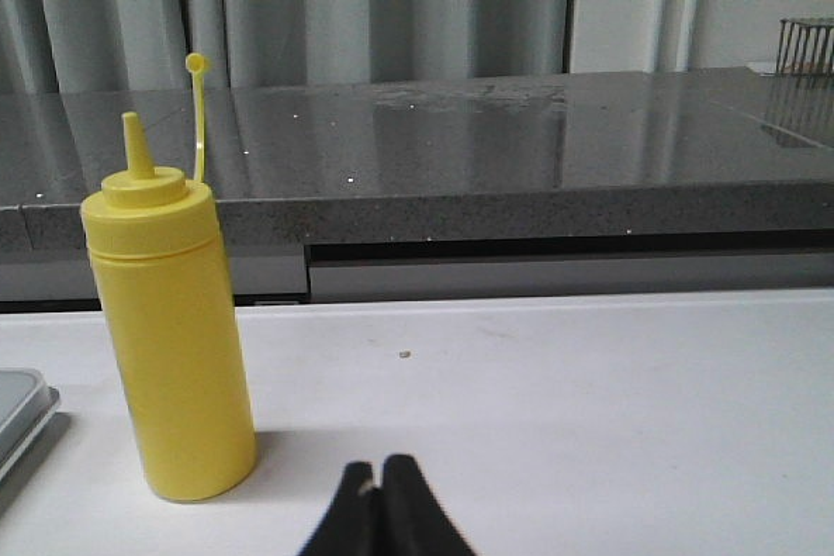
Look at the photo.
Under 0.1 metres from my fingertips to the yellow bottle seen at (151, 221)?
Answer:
No.
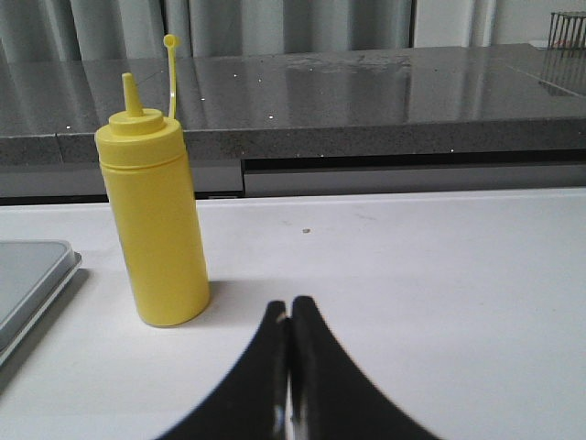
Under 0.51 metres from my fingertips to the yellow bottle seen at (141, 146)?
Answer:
Yes.
